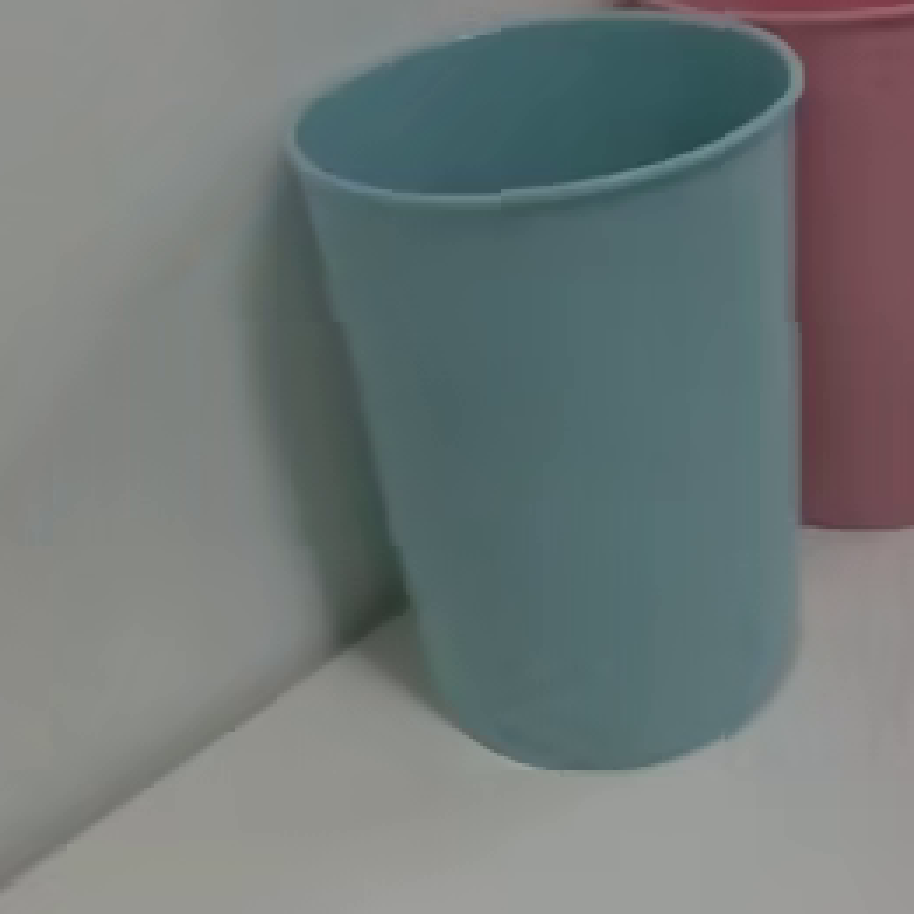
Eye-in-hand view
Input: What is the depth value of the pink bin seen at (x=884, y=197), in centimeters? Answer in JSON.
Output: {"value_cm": 49.7}
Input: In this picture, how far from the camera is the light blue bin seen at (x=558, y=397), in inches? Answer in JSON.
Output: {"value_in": 16.1}
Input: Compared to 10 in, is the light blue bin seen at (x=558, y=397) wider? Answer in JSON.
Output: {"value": false}
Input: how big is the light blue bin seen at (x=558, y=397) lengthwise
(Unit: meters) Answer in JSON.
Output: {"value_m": 0.270}
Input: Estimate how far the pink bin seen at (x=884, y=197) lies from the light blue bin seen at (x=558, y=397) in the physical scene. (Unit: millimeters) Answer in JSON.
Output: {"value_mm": 167}
